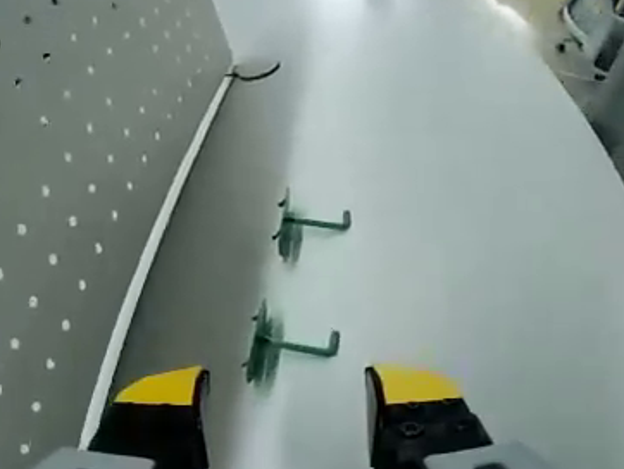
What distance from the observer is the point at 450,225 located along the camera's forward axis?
0.700ft

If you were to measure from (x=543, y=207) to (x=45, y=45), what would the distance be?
31.2 centimetres

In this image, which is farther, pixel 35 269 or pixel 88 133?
pixel 88 133

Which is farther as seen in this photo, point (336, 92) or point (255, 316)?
point (336, 92)

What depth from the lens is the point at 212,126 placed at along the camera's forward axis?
12.88 inches

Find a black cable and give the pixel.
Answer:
(255, 78)

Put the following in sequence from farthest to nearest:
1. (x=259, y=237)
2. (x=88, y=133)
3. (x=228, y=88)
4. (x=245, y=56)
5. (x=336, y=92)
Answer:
1. (x=245, y=56)
2. (x=228, y=88)
3. (x=336, y=92)
4. (x=259, y=237)
5. (x=88, y=133)

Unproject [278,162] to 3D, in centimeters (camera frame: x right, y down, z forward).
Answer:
(-2.6, -5.5, 27.7)

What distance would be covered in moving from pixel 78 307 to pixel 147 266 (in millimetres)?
69

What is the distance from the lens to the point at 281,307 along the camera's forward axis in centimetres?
20.3

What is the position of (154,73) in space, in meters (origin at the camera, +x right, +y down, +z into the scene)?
(-0.120, -0.122, 0.240)

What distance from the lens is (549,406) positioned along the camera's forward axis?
0.452 ft

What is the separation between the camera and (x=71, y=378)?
15.9 cm

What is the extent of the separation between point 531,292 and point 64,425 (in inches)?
10.49

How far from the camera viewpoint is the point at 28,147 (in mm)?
135

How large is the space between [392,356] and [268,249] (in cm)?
10.2

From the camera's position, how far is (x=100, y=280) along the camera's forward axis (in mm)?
191

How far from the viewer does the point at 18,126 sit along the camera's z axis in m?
0.127
